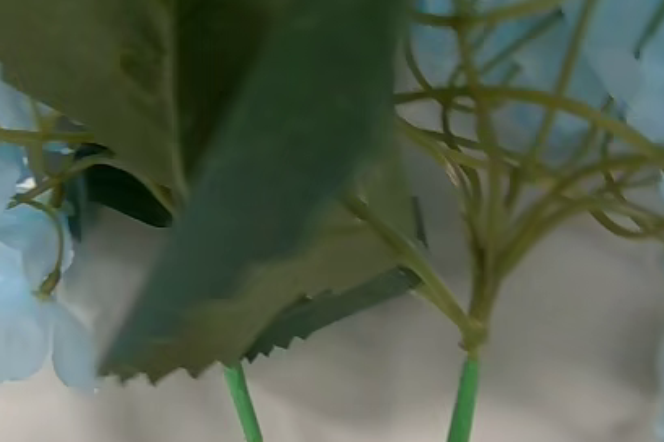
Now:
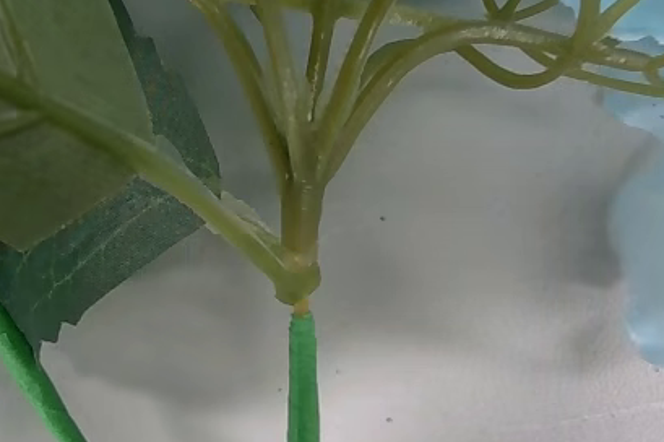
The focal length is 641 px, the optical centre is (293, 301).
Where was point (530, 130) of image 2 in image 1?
[613, 276]
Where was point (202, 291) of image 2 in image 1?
[349, 335]
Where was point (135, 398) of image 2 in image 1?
[278, 402]
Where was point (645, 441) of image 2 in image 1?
out of view
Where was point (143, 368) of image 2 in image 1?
[290, 381]
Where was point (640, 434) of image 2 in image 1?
out of view
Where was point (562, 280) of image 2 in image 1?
[617, 383]
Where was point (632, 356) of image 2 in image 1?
out of view
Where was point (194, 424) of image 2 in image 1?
[320, 430]
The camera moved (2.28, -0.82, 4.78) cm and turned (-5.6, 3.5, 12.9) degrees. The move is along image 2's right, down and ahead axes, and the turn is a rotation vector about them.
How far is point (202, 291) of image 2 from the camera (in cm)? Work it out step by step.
Same point in image 1: (349, 335)
Lens distortion: small
Corrected for the turn = (349, 335) rotated by (5.6, -3.5, -12.9) degrees = (309, 264)
Disparity in x = 309 − 202 = 107 px
Pixels from centre = 309 − 293 = 16 px
Depth = (focal length × move right − pixels from centre × move ahead) / disparity = (641 × 2.28 − 16 × 4.78) / 107 = (1461.48 − 76.48) / 107 = 1385 / 107 = 12.9 cm
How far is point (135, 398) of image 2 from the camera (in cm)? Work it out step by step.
Same point in image 1: (278, 402)
Lens distortion: small
Corrected for the turn = (278, 402) rotated by (5.6, -3.5, -12.9) degrees = (255, 344)
Disparity in x = 255 − 135 = 120 px
Pixels from centre = 255 − 293 = -38 px
Depth = (focal length × move right − pixels from centre × move ahead) / disparity = (641 × 2.28 − (-38) × 4.78) / 120 = (1461.48 − (-181.64)) / 120 = 1643.12 / 120 = 13.7 cm
